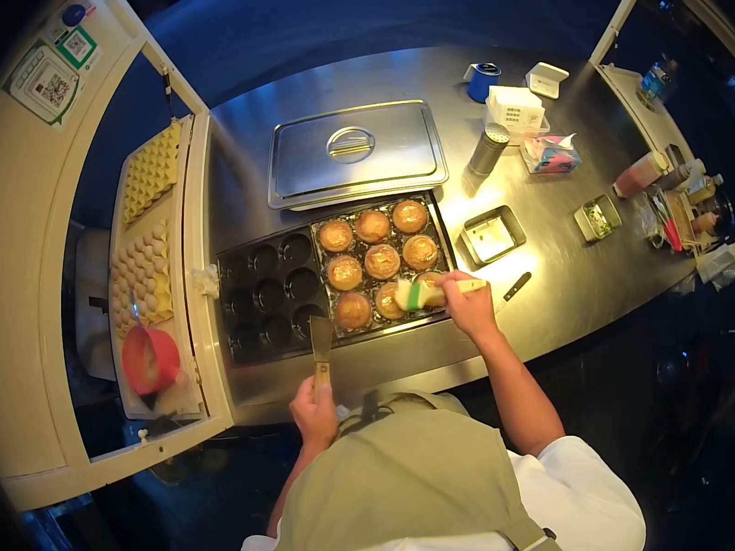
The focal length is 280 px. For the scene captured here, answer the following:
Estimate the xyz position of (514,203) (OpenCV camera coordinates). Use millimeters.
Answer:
(394, -197, 671)

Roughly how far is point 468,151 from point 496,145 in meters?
0.233

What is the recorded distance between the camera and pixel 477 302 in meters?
0.405

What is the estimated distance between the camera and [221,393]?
24.03 inches

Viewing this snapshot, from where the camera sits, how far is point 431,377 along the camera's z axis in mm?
711

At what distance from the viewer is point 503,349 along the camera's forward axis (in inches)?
14.83

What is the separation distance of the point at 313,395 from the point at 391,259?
0.317 meters

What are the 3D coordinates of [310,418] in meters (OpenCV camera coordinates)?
(-0.092, 0.225, 0.399)

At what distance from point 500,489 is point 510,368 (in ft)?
0.702

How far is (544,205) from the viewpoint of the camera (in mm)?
633

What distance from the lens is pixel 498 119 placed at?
0.598 metres

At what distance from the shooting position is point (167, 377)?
0.453m

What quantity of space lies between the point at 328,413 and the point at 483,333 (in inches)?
10.62

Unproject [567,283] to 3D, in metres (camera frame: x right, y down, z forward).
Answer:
(0.501, 0.018, 0.583)

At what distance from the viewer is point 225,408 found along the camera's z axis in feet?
1.981

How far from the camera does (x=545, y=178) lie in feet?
2.104

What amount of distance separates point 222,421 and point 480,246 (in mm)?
763
